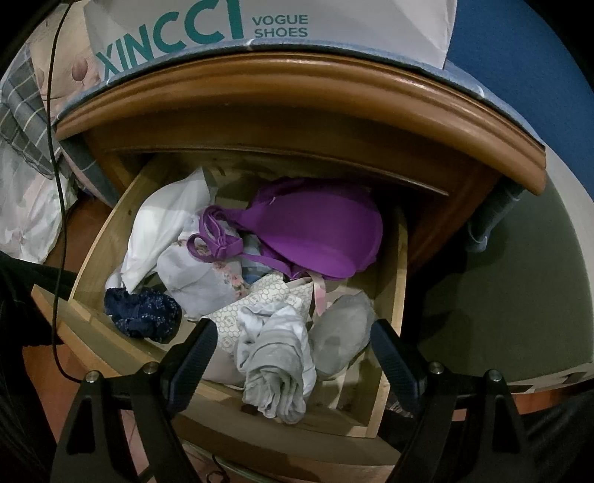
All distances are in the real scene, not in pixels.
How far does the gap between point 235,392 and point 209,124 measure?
217 mm

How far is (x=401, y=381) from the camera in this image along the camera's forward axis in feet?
0.237

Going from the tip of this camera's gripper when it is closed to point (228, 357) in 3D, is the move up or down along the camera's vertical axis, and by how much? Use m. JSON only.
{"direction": "down", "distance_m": 0.046}

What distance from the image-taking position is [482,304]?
21.3 cm

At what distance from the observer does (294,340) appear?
0.428ft

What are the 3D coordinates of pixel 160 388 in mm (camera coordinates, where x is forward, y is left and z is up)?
(60, 47, -47)

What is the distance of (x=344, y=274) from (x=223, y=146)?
0.511 ft

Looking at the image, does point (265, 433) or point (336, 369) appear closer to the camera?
point (265, 433)

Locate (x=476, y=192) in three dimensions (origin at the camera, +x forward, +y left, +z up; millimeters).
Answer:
(128, -139, 48)

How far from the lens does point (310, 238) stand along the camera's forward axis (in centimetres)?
20.4

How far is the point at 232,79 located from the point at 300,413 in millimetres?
204

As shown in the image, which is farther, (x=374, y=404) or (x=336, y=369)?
(x=336, y=369)

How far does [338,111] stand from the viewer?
0.297ft

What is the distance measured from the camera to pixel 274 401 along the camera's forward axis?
0.124m

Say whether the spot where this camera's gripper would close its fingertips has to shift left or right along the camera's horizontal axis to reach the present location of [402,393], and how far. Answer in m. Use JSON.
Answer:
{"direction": "right", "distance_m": 0.041}

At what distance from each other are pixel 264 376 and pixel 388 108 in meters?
0.153

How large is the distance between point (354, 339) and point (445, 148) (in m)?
0.159

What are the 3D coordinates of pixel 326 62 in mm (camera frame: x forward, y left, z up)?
(76, -15, 89)

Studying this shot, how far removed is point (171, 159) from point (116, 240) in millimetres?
158

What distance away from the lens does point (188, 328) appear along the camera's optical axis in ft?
0.757

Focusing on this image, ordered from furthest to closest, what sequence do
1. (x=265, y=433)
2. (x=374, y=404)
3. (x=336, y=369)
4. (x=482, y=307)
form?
(x=482, y=307)
(x=336, y=369)
(x=374, y=404)
(x=265, y=433)

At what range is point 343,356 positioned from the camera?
0.171 m

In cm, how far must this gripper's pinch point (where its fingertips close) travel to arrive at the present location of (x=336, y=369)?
8.1

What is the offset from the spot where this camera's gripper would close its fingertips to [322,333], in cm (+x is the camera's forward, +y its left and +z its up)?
(5.1, -2.3, -2.7)

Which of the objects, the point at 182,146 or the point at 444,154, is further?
the point at 182,146

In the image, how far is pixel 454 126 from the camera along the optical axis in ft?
0.244

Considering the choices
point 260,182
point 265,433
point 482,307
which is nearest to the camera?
point 265,433
